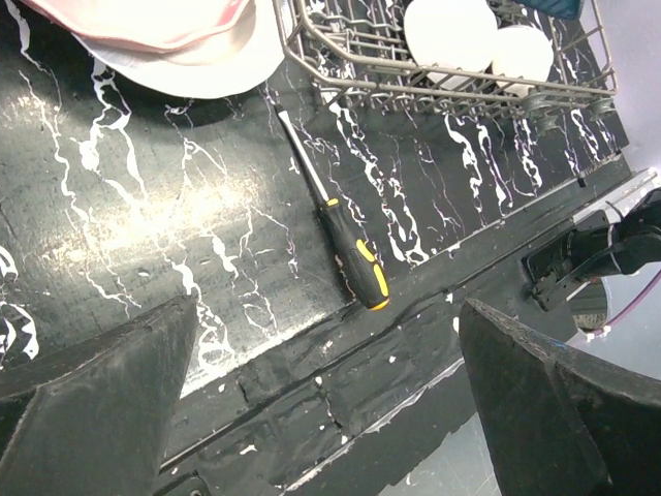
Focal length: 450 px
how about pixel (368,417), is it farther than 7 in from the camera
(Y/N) Y
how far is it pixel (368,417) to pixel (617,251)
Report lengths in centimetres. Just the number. 33
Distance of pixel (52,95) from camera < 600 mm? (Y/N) Y
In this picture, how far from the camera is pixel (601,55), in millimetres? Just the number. 699
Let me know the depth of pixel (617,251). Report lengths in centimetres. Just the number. 48
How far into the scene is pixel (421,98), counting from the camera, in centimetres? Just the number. 45
